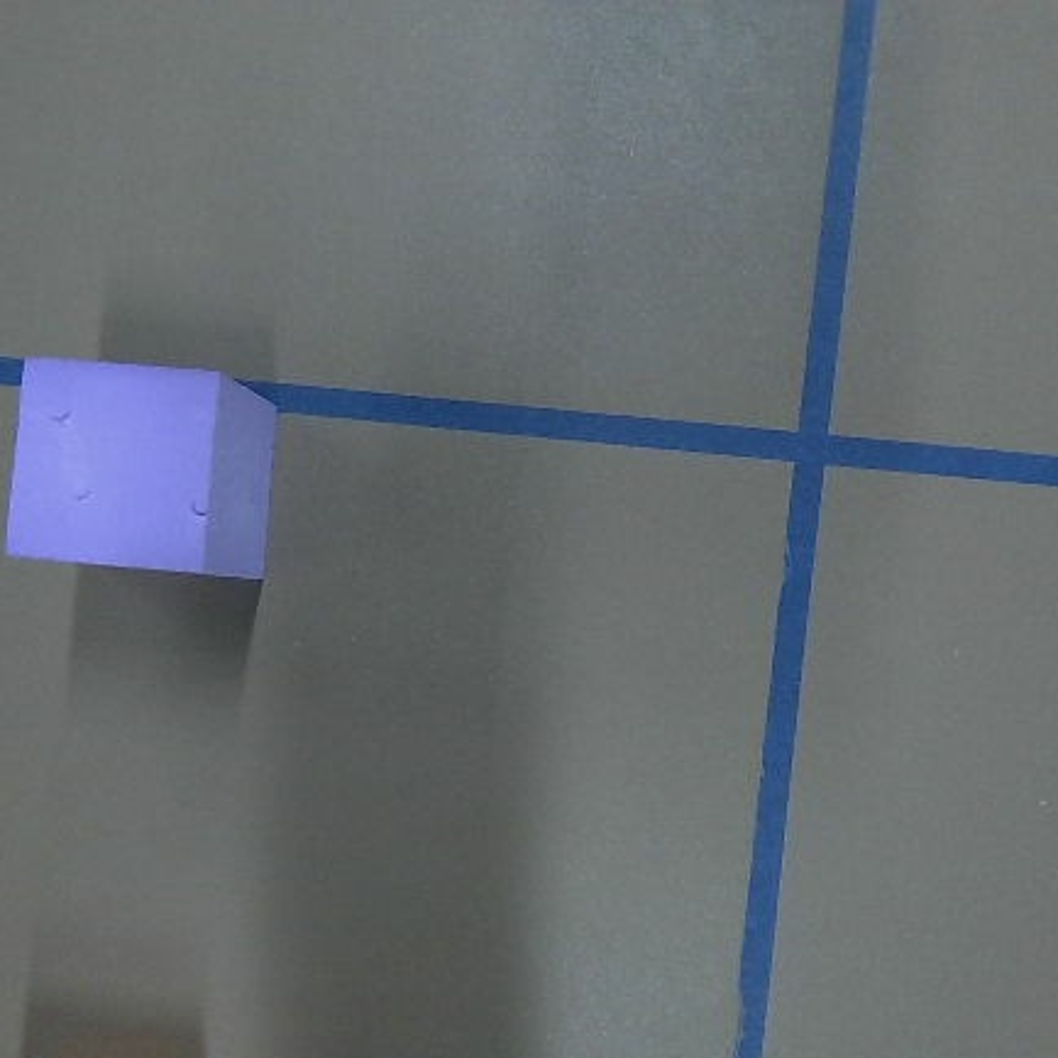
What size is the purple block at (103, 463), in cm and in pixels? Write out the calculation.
True span ~ 8.1 cm
Edges: (12, 455), (270, 479)
Span in the image = sqrt((270 - 12)**2 + (479 - 455)**2) = 259 px
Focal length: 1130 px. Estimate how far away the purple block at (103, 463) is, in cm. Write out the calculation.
Distance from the camera = focal length * true span / span in the image = 1130 * 8.1 / 259 = 35.3 cm
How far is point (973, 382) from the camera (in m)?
0.377
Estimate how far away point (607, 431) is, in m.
0.386
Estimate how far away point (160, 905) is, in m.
0.391
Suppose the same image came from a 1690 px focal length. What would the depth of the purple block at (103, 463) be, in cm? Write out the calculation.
Distance from the camera = focal length * true span / span in the image = 1690 * 8.1 / 259 = 52.9 cm
